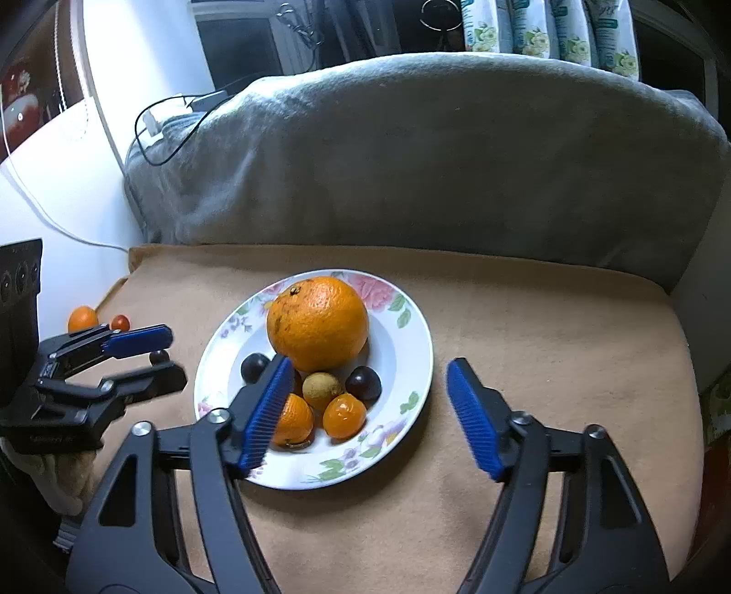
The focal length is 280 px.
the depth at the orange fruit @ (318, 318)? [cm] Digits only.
17.1
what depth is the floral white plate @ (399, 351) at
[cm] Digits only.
18.7
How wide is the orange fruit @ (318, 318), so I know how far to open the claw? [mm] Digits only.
67
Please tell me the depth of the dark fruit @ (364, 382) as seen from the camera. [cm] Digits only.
17.4
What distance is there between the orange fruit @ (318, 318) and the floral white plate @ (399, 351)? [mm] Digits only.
59
